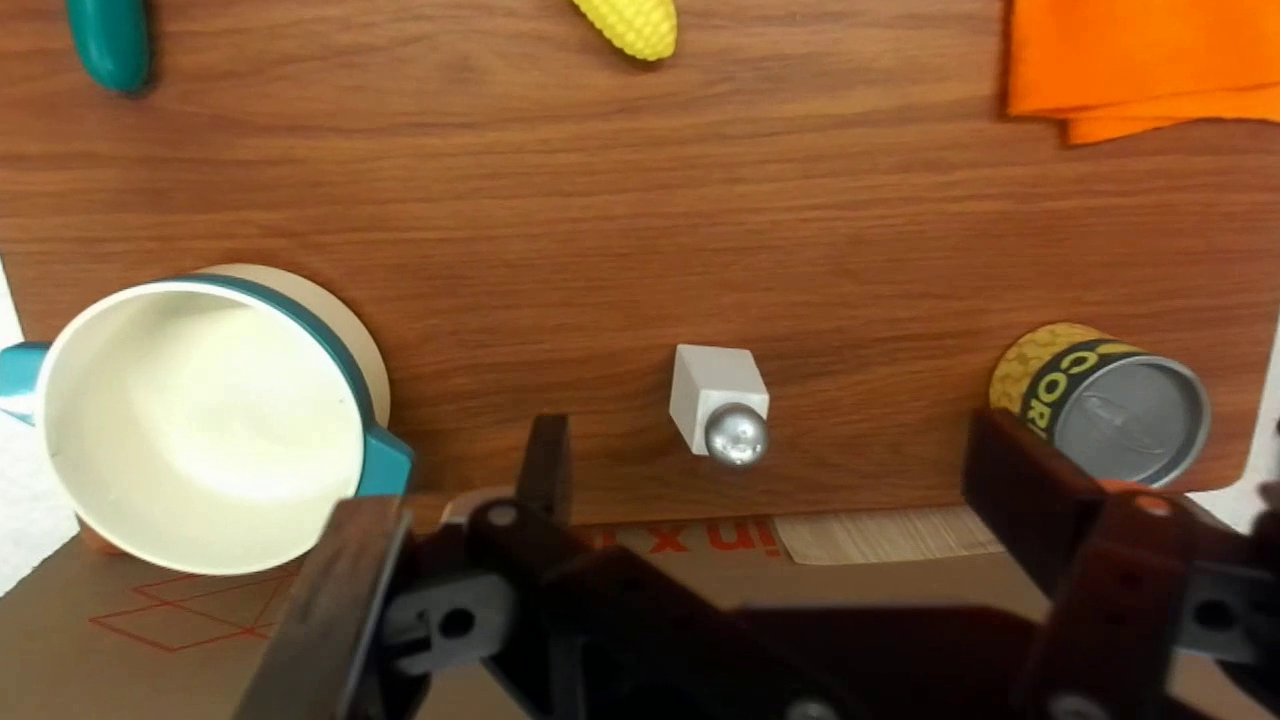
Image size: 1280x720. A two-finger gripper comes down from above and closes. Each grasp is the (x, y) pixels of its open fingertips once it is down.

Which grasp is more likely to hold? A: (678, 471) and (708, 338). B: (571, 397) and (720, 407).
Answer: A

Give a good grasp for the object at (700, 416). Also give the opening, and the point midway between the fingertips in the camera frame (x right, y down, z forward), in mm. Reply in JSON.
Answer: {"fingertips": [[724, 474], [726, 337]], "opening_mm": 60, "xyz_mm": [34, 18, 298]}

